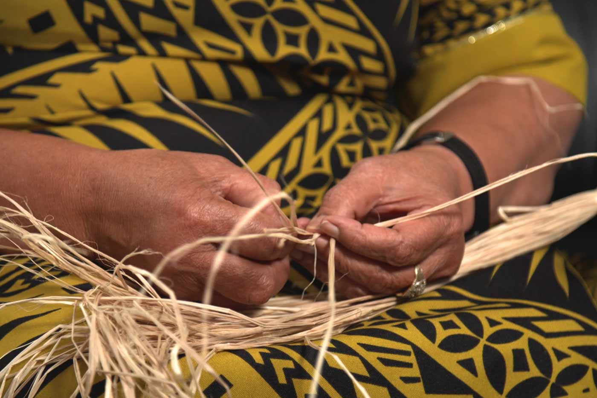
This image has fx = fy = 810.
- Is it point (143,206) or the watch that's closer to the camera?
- point (143,206)
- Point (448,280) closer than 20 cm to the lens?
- no
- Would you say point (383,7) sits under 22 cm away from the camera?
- no
